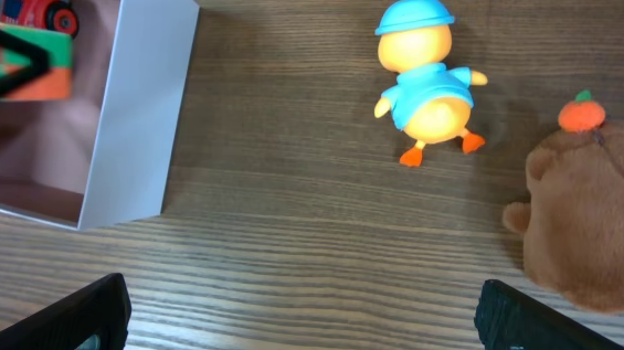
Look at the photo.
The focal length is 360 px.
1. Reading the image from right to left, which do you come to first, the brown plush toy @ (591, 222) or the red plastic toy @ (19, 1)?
the brown plush toy
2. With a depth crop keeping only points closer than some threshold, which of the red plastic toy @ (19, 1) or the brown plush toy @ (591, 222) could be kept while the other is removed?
the brown plush toy
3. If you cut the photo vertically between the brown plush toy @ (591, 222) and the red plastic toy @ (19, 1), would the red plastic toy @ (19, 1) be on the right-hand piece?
no
